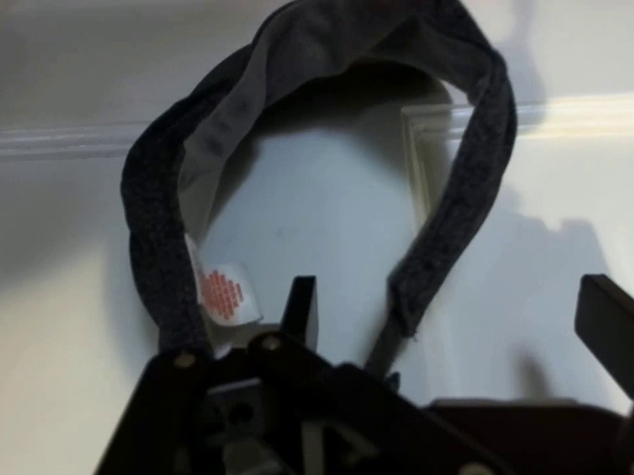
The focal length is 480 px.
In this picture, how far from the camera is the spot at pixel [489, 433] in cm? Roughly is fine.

The camera is 9 cm from the spot at pixel [489, 433].

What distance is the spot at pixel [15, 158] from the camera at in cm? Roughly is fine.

The spot at pixel [15, 158] sits about 33 cm away.

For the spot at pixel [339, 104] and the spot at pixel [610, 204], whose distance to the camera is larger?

That's the spot at pixel [339, 104].

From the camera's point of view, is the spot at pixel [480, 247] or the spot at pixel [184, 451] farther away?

The spot at pixel [480, 247] is deeper.

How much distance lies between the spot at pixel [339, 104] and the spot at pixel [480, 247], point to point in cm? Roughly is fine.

It's about 13 cm.

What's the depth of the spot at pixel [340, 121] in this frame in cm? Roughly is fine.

Approximately 30 cm.

